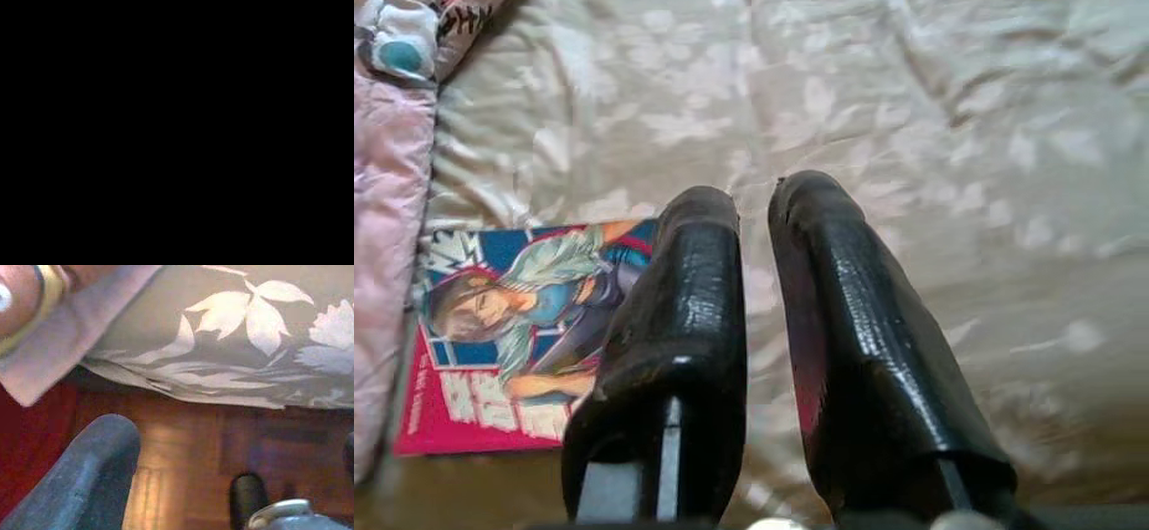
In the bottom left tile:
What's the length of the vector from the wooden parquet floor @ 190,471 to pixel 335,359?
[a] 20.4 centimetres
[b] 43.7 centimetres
[b]
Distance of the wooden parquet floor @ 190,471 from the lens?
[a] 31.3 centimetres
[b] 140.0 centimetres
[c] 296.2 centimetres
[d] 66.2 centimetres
[d]
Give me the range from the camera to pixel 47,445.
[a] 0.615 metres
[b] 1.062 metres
[a]
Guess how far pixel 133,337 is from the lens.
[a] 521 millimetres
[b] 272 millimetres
[b]
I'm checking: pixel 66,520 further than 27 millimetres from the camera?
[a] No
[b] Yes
[b]
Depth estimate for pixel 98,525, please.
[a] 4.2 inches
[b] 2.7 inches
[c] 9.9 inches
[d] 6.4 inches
[b]
